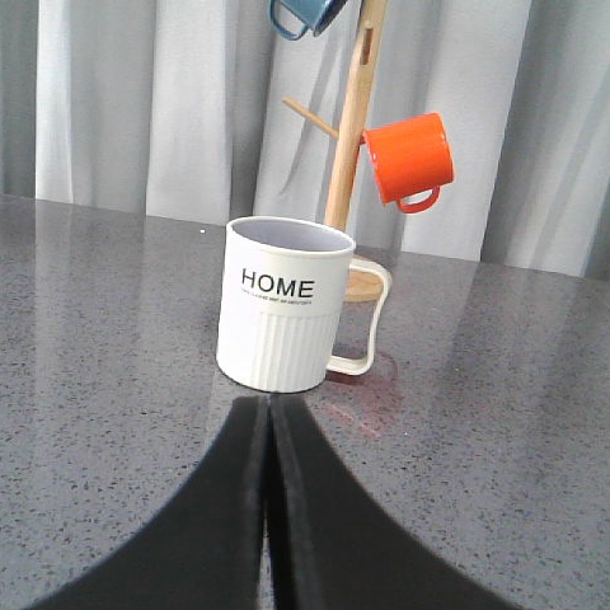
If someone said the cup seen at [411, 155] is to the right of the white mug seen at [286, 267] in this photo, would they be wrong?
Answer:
no
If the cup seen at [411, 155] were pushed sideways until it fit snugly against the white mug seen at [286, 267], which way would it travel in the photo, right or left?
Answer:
left
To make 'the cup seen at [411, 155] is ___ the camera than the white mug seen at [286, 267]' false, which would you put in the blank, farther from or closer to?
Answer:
closer to
